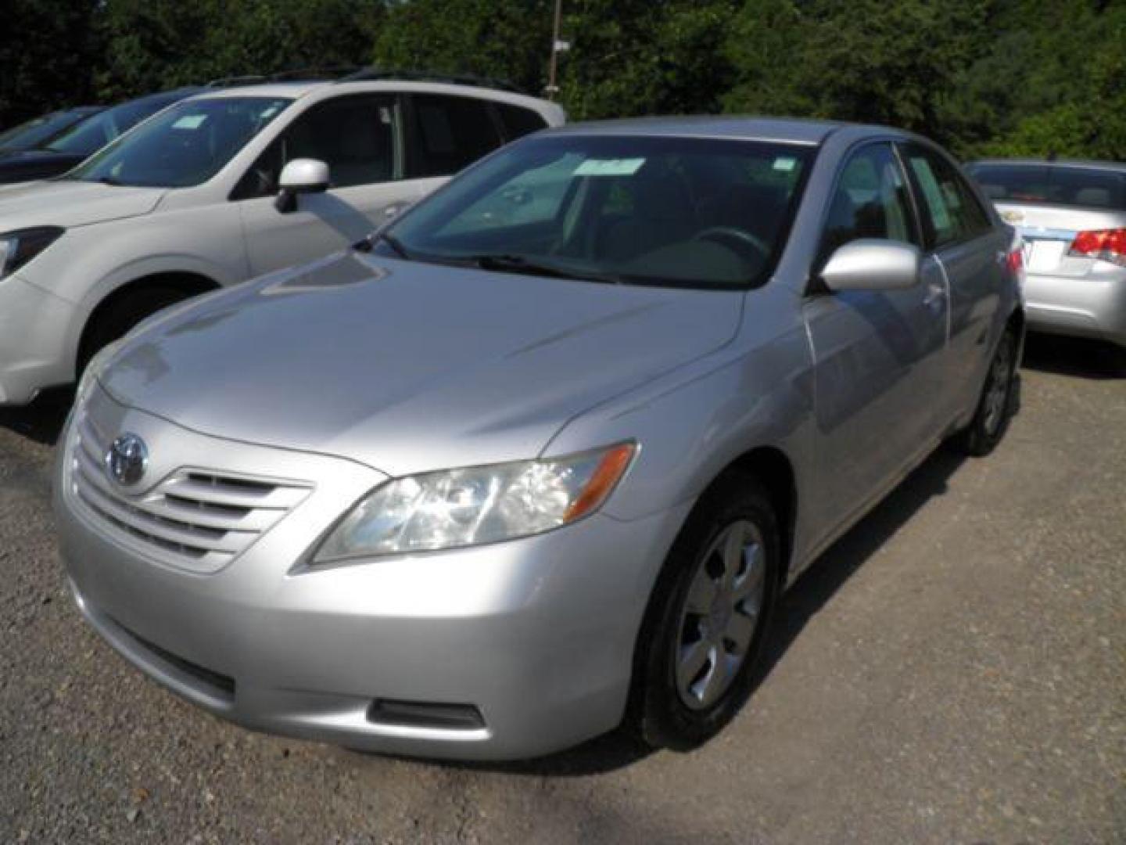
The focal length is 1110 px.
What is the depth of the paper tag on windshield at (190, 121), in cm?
600.8
